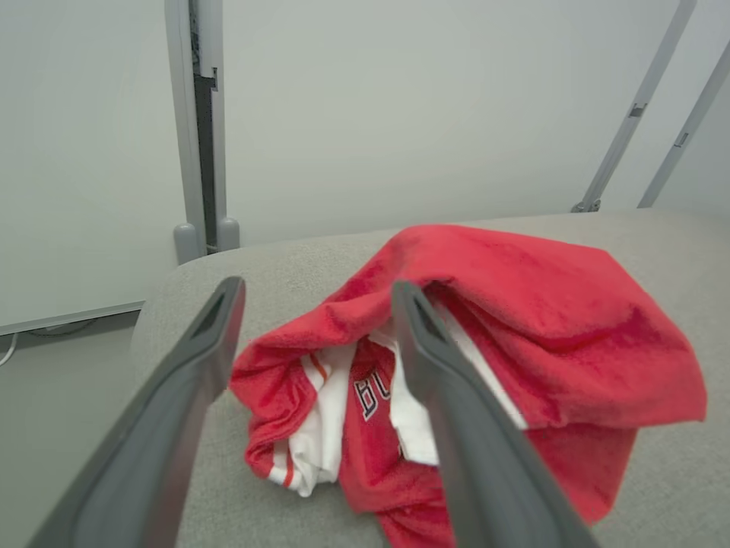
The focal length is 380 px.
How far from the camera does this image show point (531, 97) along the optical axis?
84.3 cm

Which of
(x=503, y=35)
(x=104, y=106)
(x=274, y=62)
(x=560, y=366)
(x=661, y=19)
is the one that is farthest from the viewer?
(x=661, y=19)

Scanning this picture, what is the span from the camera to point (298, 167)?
69.8 centimetres

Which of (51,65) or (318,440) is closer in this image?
(318,440)

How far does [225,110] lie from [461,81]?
1.498ft

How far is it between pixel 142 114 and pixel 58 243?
262mm

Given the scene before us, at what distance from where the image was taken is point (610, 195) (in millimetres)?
1139

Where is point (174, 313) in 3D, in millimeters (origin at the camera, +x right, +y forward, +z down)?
(-176, 325, 37)

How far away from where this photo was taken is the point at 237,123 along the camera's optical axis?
0.60 meters

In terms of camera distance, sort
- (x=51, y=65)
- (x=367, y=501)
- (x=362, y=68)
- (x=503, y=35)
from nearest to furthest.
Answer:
(x=367, y=501) < (x=51, y=65) < (x=362, y=68) < (x=503, y=35)

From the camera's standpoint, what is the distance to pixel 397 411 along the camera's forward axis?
0.17m

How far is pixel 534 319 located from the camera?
6.30 inches

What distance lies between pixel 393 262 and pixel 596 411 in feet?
0.35

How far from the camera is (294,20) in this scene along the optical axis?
1.796 feet

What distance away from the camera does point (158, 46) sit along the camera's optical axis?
1.590ft

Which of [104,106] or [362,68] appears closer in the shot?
[104,106]

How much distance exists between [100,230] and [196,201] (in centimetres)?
16.7

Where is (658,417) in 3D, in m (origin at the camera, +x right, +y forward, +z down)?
(0.105, 0.142, 0.052)

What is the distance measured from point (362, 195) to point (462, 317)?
2.129 ft

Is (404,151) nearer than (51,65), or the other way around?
(51,65)

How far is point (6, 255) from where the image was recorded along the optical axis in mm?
523

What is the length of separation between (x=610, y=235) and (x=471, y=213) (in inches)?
17.02

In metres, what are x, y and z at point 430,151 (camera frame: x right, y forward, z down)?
(0.138, 0.811, -0.261)
